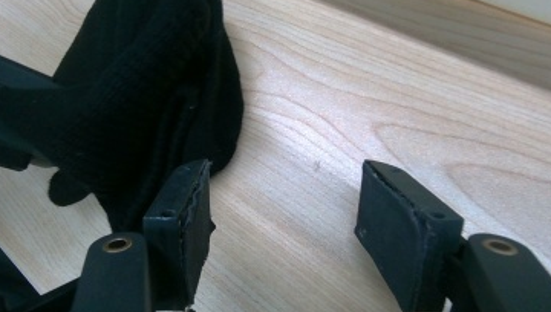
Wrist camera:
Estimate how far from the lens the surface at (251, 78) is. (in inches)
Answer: Approximately 5.8 inches
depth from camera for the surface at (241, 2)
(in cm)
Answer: Approximately 16.1 centimeters
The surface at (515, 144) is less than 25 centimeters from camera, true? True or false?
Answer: True
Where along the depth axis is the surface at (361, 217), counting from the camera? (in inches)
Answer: Approximately 4.2 inches
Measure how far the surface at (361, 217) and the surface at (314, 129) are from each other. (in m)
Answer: Approximately 0.042 meters
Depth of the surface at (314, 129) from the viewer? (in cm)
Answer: Approximately 13.4 centimeters
